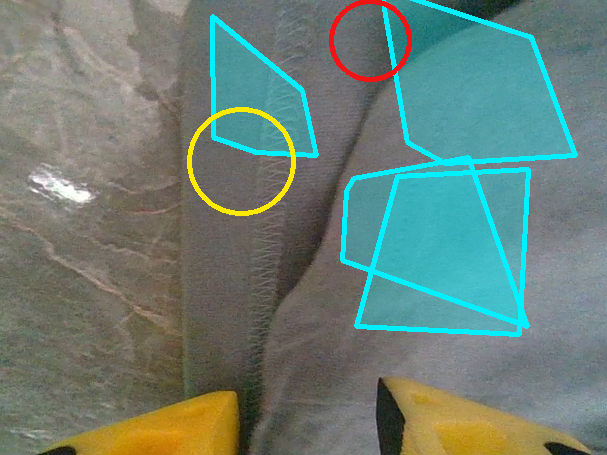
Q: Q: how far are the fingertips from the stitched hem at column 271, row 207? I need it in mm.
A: 45mm.
